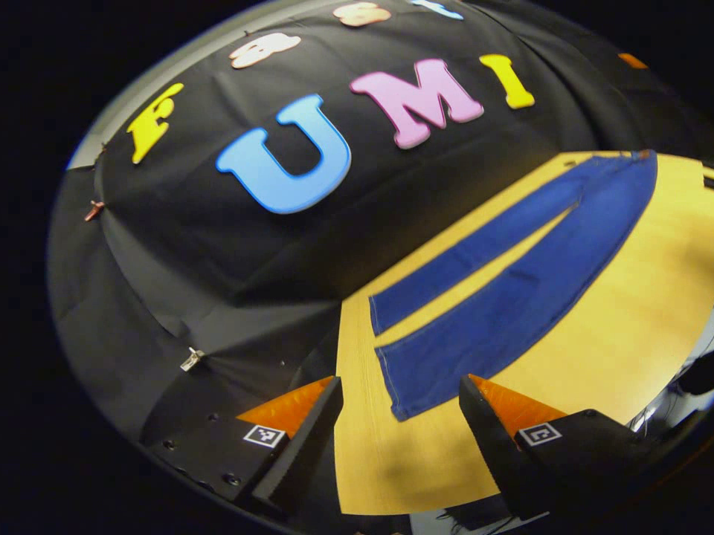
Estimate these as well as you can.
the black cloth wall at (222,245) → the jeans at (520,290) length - 0.70 m
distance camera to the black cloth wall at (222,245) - 0.59 m
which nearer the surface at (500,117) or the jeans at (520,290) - the jeans at (520,290)
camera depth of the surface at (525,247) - 0.40 m
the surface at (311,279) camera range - 0.71 m
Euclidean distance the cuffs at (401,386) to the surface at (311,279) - 0.47 m
